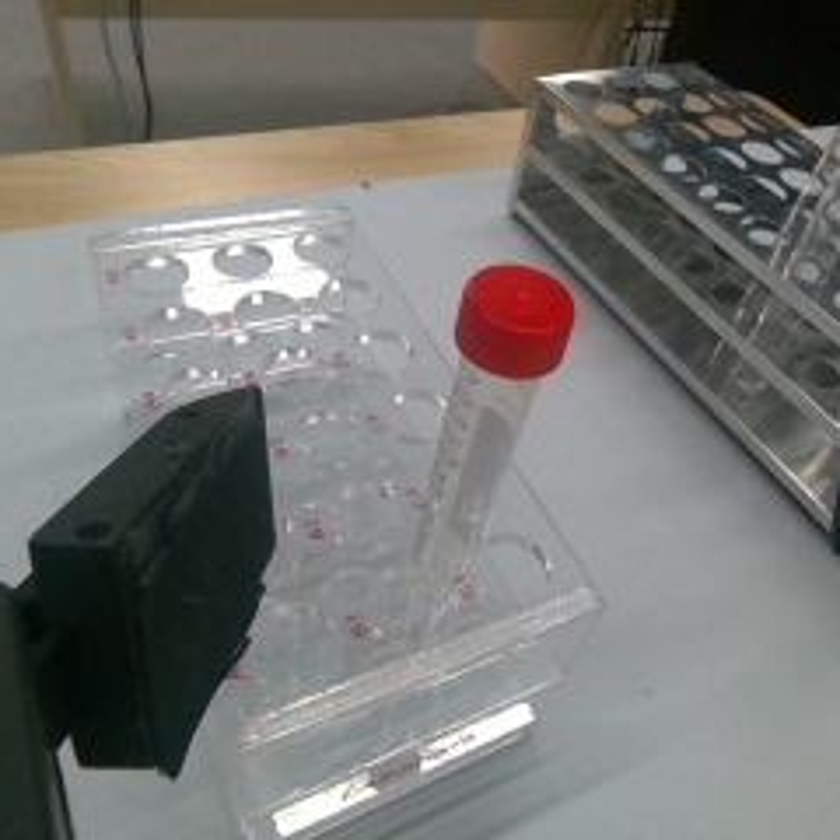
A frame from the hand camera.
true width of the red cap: 2.1 centimetres
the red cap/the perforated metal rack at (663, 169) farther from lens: the perforated metal rack
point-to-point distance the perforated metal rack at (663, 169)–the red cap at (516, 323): 20.2 centimetres
